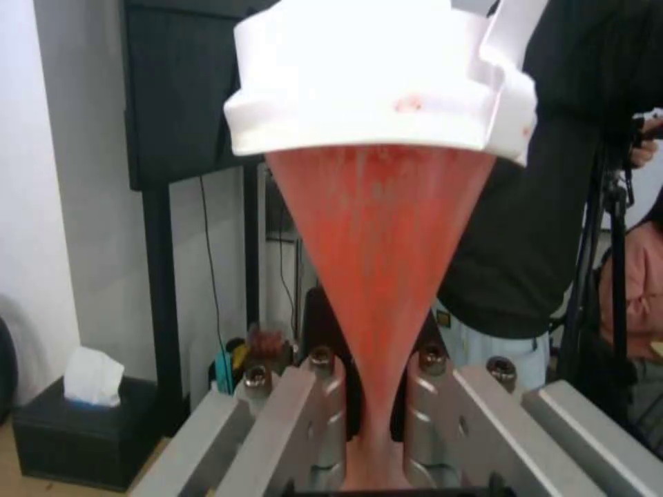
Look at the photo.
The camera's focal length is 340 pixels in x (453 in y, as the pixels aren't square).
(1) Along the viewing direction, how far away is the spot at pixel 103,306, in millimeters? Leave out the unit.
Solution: 722
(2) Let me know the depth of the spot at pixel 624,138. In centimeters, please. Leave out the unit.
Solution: 85.2
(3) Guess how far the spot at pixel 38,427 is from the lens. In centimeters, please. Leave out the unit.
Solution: 57.5
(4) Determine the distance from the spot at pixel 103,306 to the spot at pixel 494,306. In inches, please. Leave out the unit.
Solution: 34.5
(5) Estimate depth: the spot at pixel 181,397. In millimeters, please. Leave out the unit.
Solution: 845
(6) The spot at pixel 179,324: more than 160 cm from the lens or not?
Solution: No
